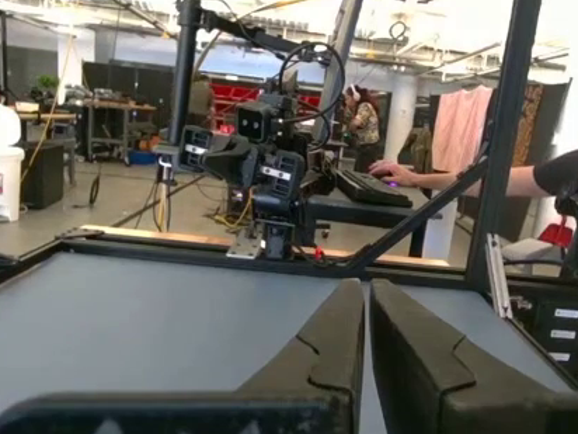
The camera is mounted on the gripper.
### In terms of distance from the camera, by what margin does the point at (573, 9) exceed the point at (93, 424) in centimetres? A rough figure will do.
Around 363 cm.

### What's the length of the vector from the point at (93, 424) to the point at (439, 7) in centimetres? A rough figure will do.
Around 482 cm.

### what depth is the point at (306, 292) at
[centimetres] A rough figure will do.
Around 69 cm.

